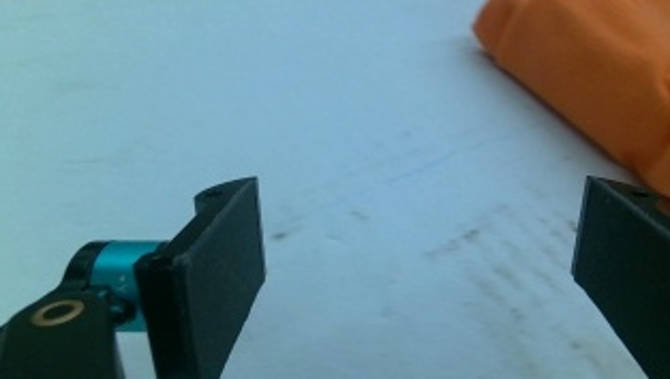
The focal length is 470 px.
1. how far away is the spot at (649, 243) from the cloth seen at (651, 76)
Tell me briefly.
approx 16.0 cm
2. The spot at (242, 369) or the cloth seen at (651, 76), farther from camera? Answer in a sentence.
The cloth seen at (651, 76) is further away.
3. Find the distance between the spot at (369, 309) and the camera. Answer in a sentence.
I'd estimate 16.0 cm.
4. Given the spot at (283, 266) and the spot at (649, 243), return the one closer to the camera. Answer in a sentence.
I'd say the spot at (649, 243).
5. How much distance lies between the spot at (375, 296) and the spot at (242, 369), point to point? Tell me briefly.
approx 5.0 cm
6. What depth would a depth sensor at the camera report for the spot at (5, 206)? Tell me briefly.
17.8 cm or so.
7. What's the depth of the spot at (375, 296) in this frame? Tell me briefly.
Somewhere near 16.3 cm.
